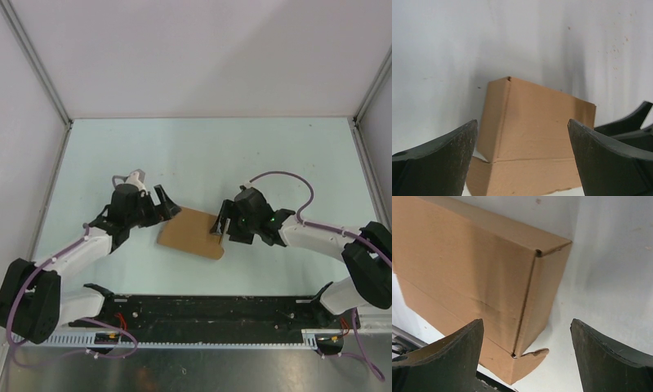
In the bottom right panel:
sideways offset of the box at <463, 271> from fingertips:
5.5 cm left
